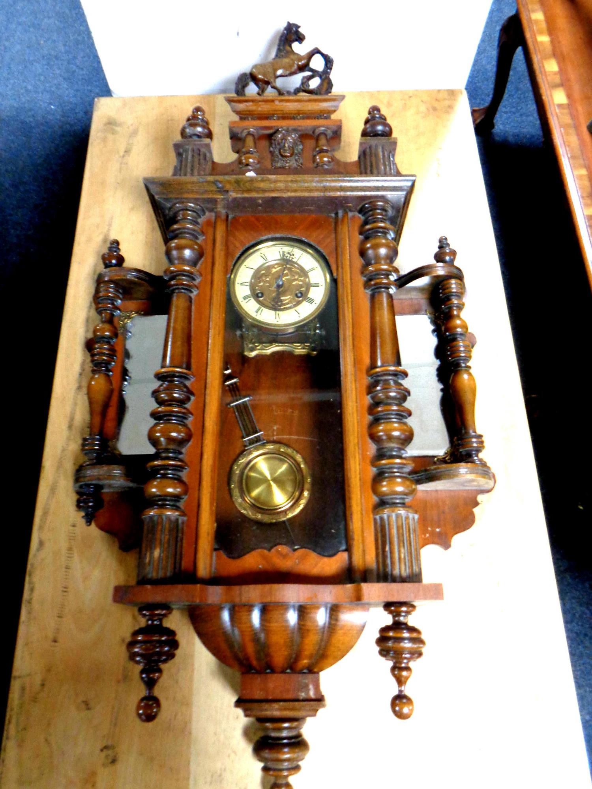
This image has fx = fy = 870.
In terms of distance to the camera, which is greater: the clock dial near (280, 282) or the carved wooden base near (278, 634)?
The clock dial.

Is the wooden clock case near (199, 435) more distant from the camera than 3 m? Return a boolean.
False

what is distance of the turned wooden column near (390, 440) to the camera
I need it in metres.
1.131 m.

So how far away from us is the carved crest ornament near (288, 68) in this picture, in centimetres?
148.9 cm.

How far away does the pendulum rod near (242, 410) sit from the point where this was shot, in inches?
48.2 in.

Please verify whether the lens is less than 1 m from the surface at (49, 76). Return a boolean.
False

